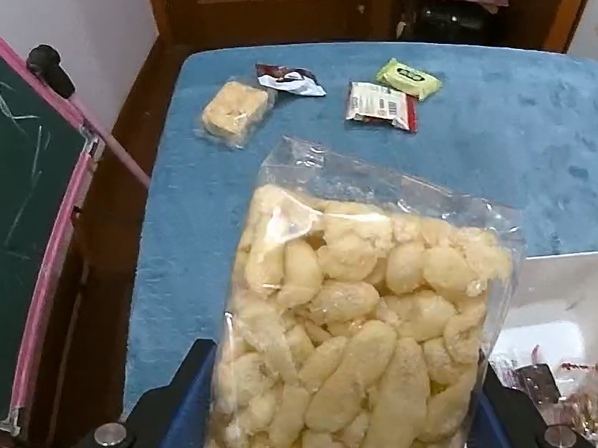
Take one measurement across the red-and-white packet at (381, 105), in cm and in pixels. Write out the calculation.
True size ≈ 8.3 cm
Opposite edges: (346, 99), (415, 112)
Size in pixels = √((415 - 346)² + (112 - 99)²) = 70 px
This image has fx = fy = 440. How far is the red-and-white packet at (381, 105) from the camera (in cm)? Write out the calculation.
Distance = focal length × true size / size in pixels = 440 × 8.3 / 70 = 52.2 cm
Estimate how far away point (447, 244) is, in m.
0.098
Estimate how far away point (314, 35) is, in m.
1.644
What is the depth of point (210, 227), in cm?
42.7
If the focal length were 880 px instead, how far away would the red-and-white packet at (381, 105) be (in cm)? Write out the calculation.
Distance = focal length × true size / size in pixels = 880 × 8.3 / 70 = 104.3 cm
